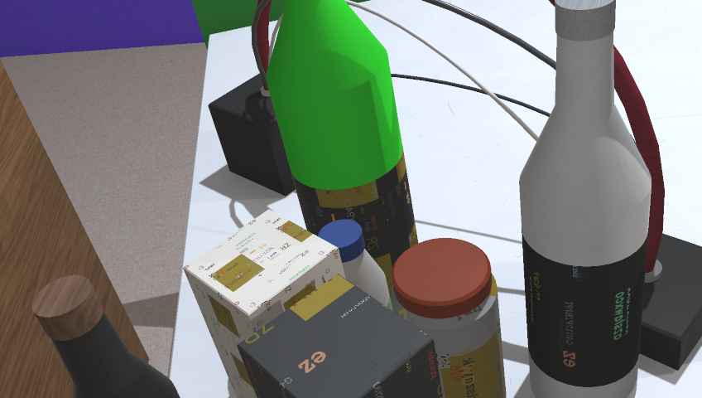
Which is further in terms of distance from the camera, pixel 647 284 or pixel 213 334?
pixel 647 284

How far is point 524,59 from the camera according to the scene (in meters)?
0.973

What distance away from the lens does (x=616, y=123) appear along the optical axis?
41.3 cm

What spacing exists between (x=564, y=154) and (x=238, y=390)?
26.1cm

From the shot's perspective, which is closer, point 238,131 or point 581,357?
point 581,357

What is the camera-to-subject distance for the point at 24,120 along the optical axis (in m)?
1.281

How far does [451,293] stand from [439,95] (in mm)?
510

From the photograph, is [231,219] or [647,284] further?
[231,219]

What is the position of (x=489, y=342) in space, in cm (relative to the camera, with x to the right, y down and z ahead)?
(9.1, 9.4, 49.1)

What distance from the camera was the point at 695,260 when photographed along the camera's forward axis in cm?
58.8

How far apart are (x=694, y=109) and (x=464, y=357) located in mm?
489

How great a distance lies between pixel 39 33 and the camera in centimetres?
321.6

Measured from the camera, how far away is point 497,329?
1.628 ft

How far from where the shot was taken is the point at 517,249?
2.252ft

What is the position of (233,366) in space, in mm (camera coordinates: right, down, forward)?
(-75, 107, 477)

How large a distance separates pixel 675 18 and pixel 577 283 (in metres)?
0.676

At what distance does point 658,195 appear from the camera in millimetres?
528

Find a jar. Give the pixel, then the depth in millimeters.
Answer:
(454,313), 465 millimeters
